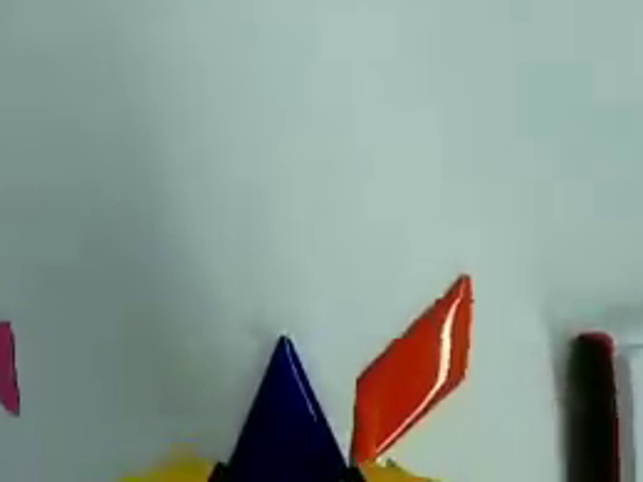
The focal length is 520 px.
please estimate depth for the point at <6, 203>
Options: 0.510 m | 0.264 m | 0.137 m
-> 0.137 m
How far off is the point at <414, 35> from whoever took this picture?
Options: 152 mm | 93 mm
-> 152 mm
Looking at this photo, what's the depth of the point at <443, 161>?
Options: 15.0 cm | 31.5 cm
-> 15.0 cm
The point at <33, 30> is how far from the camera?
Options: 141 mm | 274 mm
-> 141 mm
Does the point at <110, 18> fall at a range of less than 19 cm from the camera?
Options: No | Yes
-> Yes
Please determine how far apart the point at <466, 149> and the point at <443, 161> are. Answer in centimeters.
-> 0.8 cm
